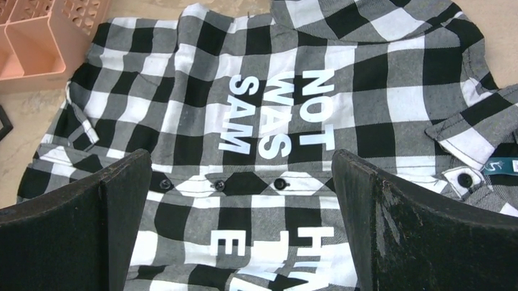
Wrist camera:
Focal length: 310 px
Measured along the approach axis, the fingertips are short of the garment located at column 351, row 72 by 174 millimetres.
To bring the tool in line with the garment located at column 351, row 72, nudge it right.
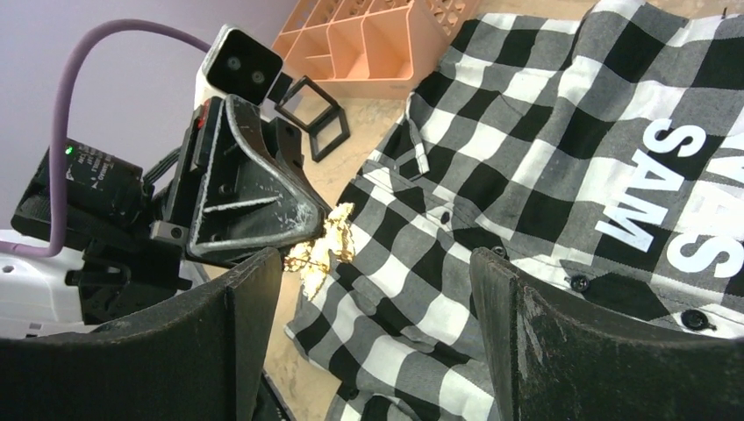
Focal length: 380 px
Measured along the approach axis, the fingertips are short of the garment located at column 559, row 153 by 161 millimetres.
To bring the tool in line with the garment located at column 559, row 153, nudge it right.
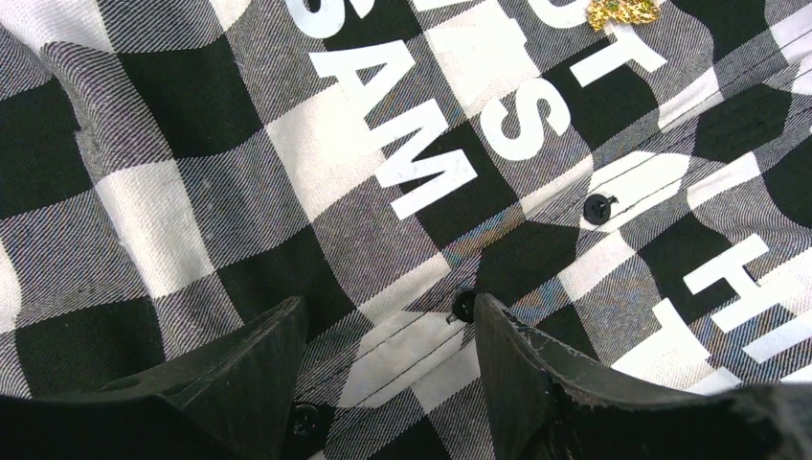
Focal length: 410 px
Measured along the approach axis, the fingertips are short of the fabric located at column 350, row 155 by 39 millimetres.
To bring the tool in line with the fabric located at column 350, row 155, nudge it left.
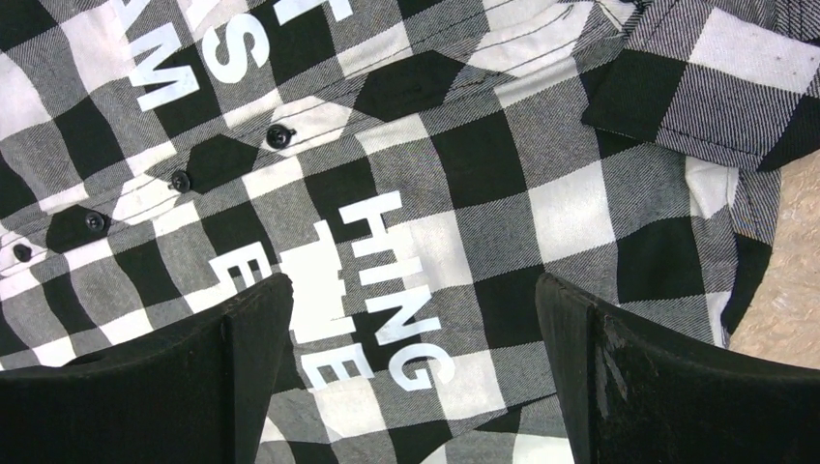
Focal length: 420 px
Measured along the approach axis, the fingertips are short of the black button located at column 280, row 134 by 95 millimetres.
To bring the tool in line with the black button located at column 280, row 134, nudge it left.
